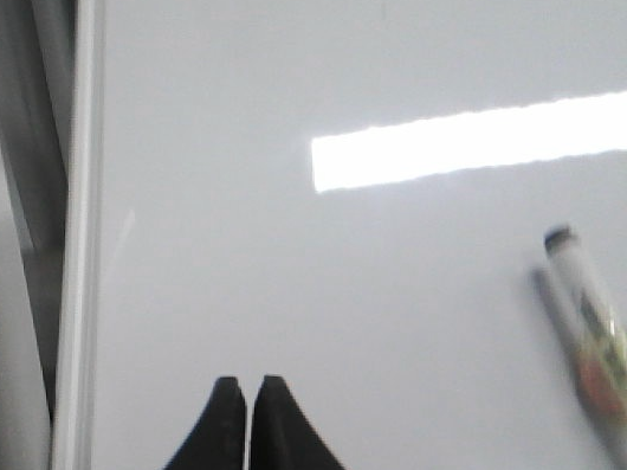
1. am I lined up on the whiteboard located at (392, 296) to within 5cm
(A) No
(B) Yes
A
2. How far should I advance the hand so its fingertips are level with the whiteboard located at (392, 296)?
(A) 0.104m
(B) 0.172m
B
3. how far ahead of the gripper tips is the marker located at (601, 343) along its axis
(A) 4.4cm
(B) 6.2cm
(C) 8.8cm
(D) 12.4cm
D
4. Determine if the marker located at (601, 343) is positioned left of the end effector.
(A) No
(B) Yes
A
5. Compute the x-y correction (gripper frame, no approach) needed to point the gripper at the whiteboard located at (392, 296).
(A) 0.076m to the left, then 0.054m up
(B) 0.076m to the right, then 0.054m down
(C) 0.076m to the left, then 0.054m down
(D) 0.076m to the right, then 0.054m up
B
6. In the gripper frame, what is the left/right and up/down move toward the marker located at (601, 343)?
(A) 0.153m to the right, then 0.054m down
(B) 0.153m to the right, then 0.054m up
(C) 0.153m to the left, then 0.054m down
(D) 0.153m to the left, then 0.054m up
A
